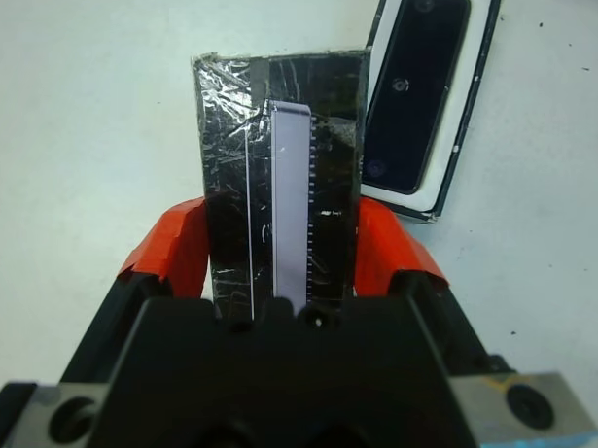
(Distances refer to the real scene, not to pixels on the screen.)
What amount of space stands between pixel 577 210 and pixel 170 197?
0.223 meters

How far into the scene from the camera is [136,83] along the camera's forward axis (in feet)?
0.541

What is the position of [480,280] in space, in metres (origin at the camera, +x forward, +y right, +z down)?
(0.164, 0.098, 0.031)

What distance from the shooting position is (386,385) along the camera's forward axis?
4.6 centimetres

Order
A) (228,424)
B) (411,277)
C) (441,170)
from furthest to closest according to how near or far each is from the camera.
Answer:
(441,170), (411,277), (228,424)

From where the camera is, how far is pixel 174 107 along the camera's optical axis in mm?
165

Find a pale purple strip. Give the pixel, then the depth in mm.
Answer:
[292, 197], 105 mm

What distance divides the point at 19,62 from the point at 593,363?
0.374 m

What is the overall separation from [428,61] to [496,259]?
0.109 meters

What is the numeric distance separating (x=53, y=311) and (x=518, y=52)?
0.299 meters

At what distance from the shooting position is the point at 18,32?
16.5cm

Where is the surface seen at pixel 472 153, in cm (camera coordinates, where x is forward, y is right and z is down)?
(16.7, 9.4, -3.8)

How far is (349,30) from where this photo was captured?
6.58 inches

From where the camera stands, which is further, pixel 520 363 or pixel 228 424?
pixel 520 363

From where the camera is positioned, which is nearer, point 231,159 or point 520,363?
point 231,159

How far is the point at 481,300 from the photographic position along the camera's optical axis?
16.3cm

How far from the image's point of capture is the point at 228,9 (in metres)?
0.167

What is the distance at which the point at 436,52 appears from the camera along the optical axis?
15.2cm
